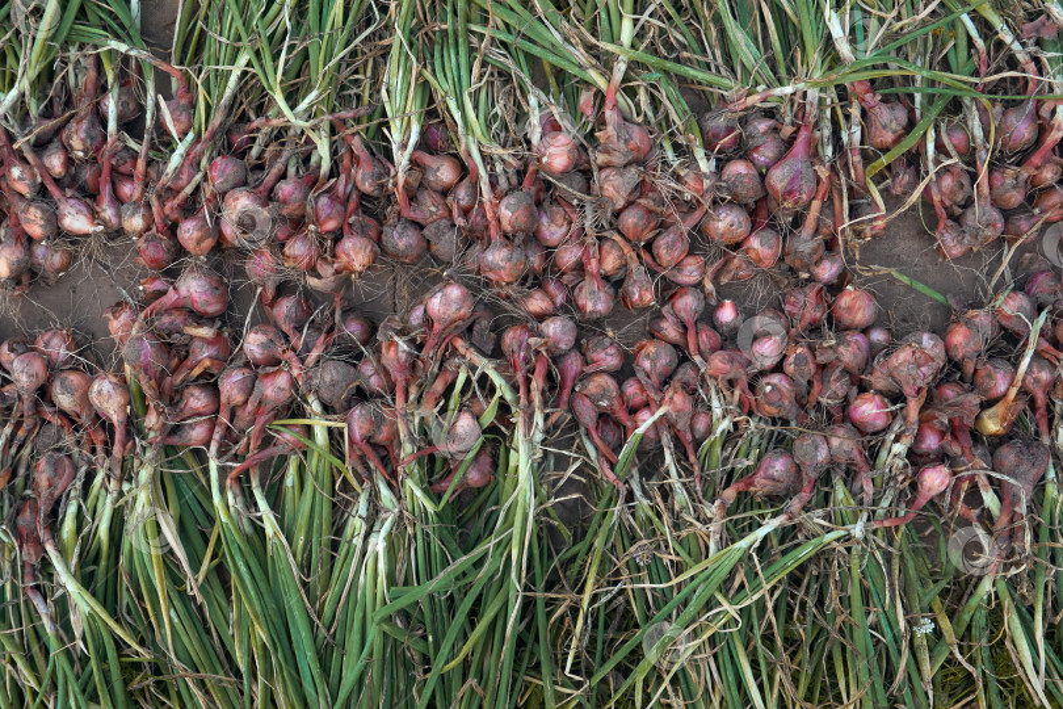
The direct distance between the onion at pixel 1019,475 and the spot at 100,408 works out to 77.0 centimeters.
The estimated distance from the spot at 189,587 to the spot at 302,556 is 9.8 centimeters.
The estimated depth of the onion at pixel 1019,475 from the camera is 68.7 centimeters.
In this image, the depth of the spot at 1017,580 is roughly 69.8 centimeters.
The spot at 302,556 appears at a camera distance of 68.8 centimeters.
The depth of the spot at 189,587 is 68.9 centimeters.
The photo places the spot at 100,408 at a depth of 69.8 centimeters.
